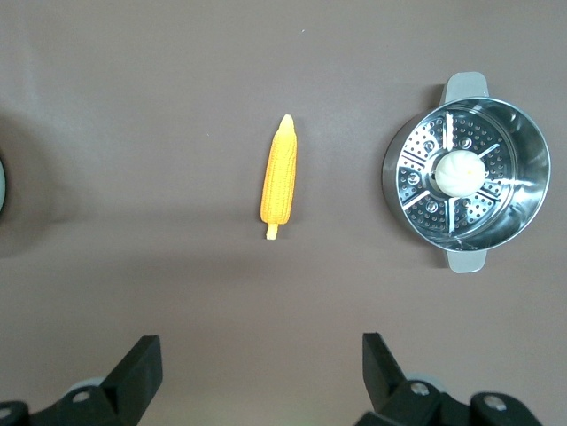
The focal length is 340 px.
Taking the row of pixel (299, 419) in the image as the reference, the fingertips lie above it.
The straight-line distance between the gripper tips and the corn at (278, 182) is 40.0 centimeters.
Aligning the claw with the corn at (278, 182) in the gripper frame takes 0.3 centimeters right and 6.5 centimeters up.
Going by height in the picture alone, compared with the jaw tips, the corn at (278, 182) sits higher.
